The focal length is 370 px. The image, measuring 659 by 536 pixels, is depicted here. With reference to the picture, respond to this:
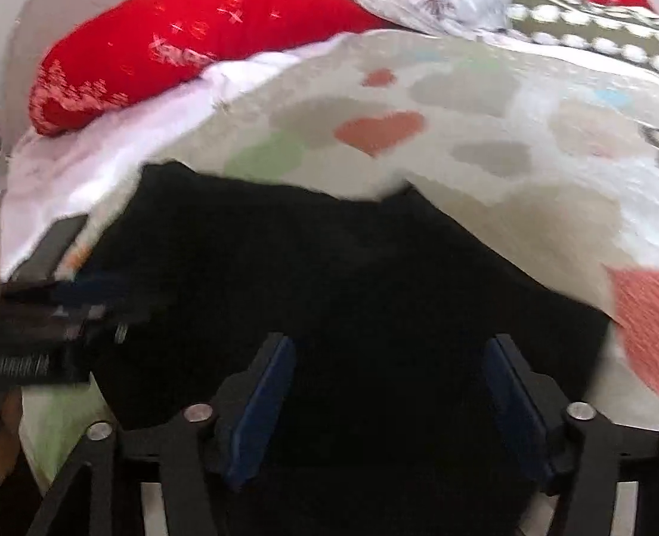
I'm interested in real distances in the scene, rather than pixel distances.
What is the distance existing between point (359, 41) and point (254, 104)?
0.26m

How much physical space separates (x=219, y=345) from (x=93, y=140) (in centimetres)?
73.2

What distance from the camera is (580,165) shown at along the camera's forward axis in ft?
0.79

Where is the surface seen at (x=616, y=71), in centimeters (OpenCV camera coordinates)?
(40.0, -28.0, 34.8)

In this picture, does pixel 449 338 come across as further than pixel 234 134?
No

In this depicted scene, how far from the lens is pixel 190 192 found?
28.6 centimetres

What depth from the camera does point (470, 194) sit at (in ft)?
0.82

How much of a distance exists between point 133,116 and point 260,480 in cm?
78.7

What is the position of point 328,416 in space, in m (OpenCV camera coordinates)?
(-0.002, 0.071, 0.166)

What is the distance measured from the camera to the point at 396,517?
0.426ft

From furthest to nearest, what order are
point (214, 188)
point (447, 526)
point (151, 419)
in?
point (214, 188), point (151, 419), point (447, 526)

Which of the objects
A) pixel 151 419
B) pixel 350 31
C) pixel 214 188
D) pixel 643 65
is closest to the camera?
pixel 151 419

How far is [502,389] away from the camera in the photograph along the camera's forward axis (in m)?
0.09

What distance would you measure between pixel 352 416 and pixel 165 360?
11.4 cm

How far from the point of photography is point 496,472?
0.13 meters

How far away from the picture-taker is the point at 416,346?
6.97 inches

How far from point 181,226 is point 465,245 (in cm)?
20.5

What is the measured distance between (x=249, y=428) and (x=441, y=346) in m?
0.12

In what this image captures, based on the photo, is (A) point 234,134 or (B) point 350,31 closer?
(A) point 234,134

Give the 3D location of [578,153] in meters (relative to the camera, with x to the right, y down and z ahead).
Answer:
(0.212, -0.097, 0.251)

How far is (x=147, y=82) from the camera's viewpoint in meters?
0.68

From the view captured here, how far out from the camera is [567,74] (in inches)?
14.36
